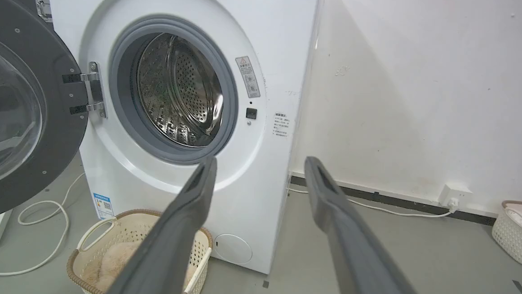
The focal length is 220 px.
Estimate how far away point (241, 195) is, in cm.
52.7
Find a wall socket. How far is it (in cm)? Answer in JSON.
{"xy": [456, 191], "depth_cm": 86.0}
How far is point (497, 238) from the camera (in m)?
0.812
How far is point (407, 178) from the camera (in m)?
0.924
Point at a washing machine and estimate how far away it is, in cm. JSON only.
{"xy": [164, 78], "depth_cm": 70.6}
